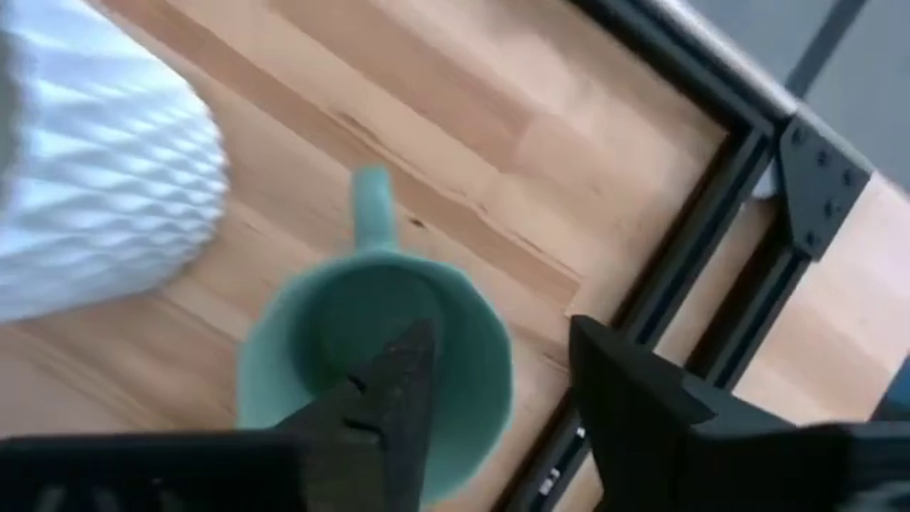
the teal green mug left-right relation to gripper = left
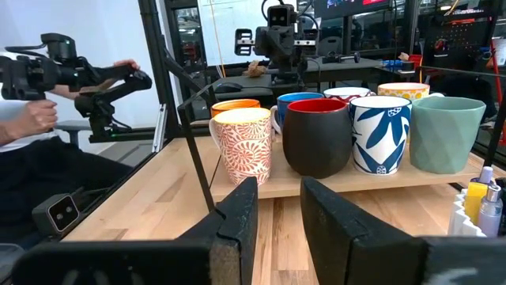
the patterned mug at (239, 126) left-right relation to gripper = left
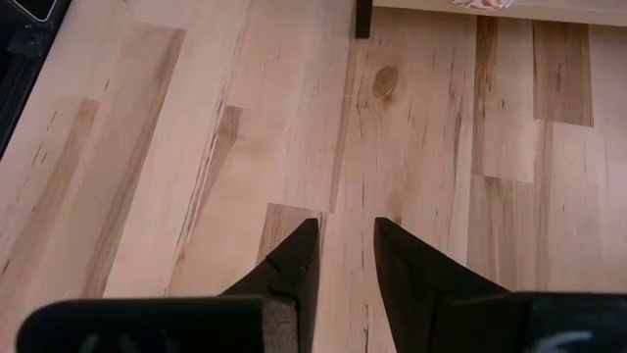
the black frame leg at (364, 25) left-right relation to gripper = right
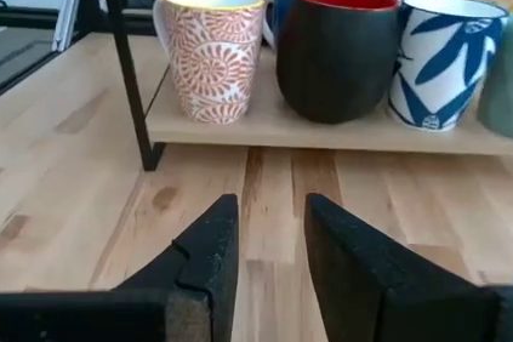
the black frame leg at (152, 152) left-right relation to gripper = left
